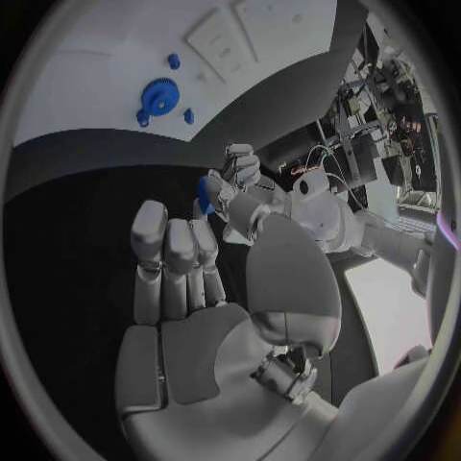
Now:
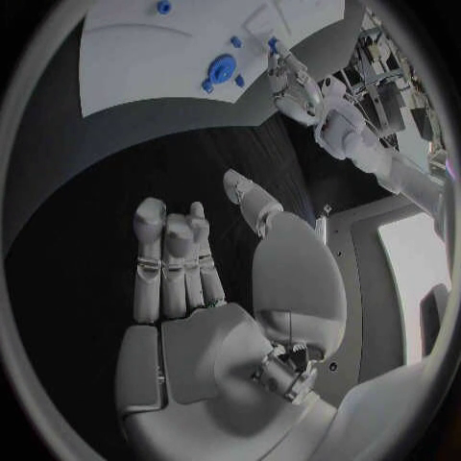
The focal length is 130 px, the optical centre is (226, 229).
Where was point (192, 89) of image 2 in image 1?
[126, 121]
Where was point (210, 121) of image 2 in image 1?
[162, 158]
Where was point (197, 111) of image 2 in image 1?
[141, 146]
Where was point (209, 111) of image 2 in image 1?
[158, 148]
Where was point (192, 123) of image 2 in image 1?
[138, 158]
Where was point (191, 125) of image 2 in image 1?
[137, 160]
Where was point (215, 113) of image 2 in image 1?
[167, 151]
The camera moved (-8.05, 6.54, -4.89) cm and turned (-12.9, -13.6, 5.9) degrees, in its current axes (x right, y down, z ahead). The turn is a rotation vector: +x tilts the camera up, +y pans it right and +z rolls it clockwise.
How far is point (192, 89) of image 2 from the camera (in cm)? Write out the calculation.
Match in image 1: (126, 121)
Lens distortion: too large to triangulate
Depth ≈ 20.3 cm
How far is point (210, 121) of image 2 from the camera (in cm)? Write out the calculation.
Match in image 1: (162, 158)
Lens distortion: too large to triangulate
Depth ≈ 39.0 cm
